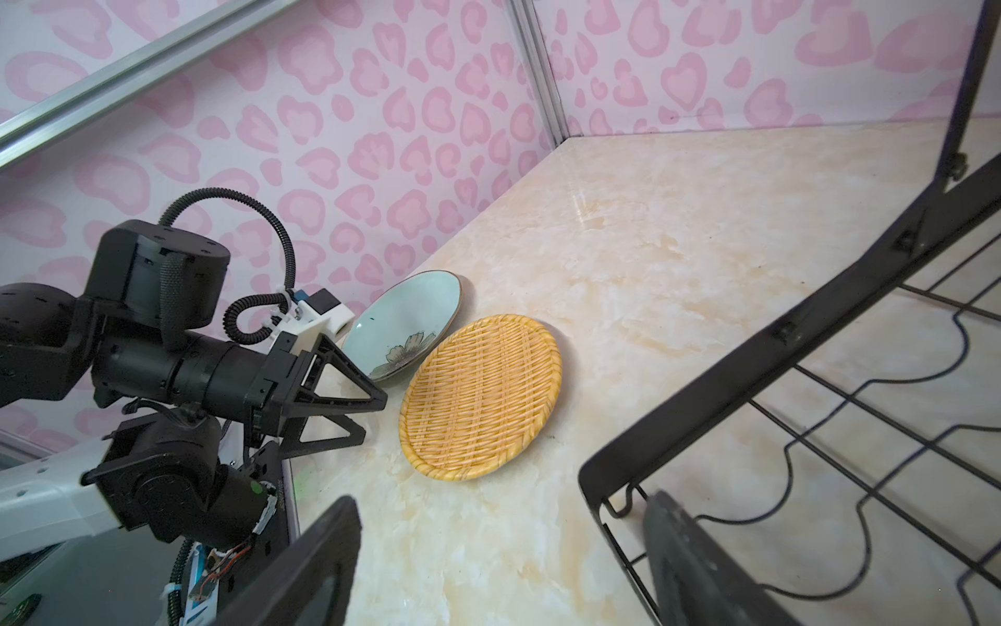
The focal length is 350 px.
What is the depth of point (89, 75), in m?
0.410
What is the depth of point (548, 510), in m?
0.262
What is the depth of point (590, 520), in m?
0.245
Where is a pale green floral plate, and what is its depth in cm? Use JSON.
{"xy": [401, 327], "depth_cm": 51.1}
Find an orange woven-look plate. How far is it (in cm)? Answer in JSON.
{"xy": [485, 385], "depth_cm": 36.4}
